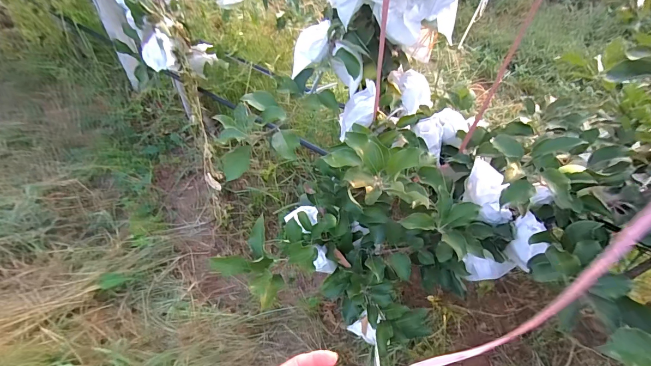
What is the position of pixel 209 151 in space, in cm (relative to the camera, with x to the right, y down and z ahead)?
(-42.7, -11.6, 125.9)

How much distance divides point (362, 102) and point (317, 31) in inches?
7.44

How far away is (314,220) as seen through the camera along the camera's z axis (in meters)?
0.814

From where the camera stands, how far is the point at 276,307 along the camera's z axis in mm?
1211

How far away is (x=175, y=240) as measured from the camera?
134.5cm

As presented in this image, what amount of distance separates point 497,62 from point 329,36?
182.3 centimetres

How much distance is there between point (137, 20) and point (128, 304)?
3.132ft

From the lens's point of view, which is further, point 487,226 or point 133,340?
point 133,340

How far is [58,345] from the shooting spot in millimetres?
963

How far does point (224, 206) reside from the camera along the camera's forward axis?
4.366 ft

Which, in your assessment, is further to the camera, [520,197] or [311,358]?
[520,197]

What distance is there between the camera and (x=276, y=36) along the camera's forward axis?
1.210 m

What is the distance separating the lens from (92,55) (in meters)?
1.583

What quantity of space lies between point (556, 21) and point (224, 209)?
2457 mm

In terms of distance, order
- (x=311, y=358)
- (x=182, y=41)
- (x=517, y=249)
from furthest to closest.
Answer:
(x=182, y=41) > (x=517, y=249) > (x=311, y=358)

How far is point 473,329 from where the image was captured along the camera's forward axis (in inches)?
41.08

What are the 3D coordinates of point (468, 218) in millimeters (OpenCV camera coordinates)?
(274, 67, 653)

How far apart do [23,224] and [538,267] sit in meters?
1.666

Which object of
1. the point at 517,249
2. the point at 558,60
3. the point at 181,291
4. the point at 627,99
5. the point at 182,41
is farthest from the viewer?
the point at 558,60

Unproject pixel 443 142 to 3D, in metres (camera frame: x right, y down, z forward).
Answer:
(0.298, -0.102, 0.861)

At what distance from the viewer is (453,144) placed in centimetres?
84.9

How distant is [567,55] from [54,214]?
2851 mm
